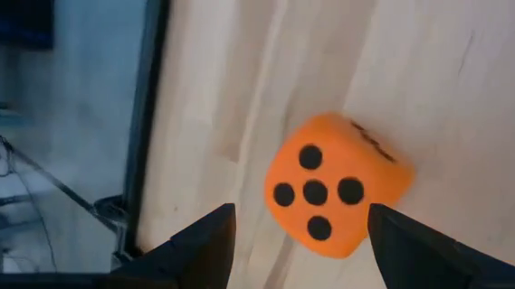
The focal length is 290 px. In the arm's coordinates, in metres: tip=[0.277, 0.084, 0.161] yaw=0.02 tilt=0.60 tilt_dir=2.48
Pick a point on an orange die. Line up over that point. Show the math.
Orange die: at (337, 172)
Going straight down, the gripper lands at: (352, 197)
Error right in the picture ≈ -0.010 m
Error up in the picture ≈ 0.016 m
Picture right, in the arm's axes = (cos(yaw), sin(yaw)) = (cos(0.02), sin(0.02)) = (1.000, 0.020)
Picture up, in the arm's axes = (-sin(yaw), cos(yaw)) = (-0.020, 1.000)
Move = error right · picture right + error up · picture up = -0.010 · (1.000, 0.020) + 0.016 · (-0.020, 1.000) = (-0.010, 0.016) m
Target = tip + move = (0.277, 0.084) + (-0.010, 0.016) = (0.267, 0.100) m
Distance to move = √((-0.010)² + 0.016²) = 0.019 m
Already lined up (within 0.02 m)? 0.019 < 0.02, so yes
